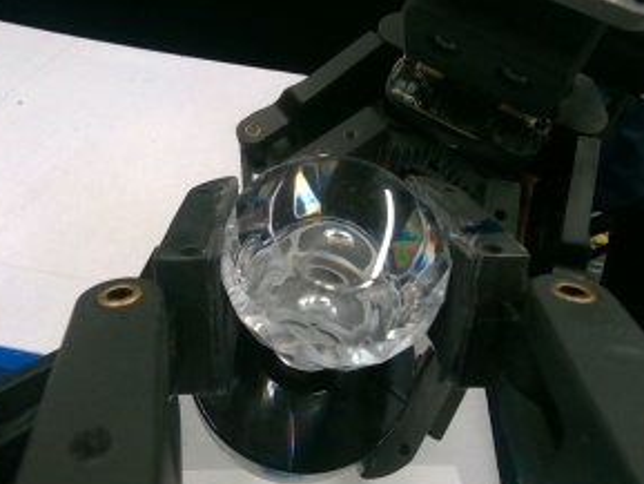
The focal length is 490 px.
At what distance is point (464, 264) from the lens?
7.9cm

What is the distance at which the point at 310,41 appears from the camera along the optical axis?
59.2 centimetres

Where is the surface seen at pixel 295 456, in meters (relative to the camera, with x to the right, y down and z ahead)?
(-0.005, 0.042, 0.093)

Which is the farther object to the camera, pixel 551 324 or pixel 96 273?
pixel 96 273

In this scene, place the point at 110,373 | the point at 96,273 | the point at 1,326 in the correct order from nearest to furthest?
the point at 110,373
the point at 1,326
the point at 96,273

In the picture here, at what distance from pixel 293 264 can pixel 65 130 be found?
32.6 cm

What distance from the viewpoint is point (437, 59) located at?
130 mm

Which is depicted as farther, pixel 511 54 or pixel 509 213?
pixel 509 213

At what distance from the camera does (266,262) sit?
0.08 m

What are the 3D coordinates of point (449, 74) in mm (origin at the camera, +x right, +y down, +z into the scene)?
(34, -45, 134)

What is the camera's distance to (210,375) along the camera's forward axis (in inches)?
3.16

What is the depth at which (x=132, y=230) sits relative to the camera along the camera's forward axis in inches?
10.98

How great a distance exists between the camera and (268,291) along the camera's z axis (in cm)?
7.8

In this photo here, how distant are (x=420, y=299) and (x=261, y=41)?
57.5 centimetres

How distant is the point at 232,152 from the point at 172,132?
5.0cm

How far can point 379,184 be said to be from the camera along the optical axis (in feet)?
0.28

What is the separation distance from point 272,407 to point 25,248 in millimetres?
225
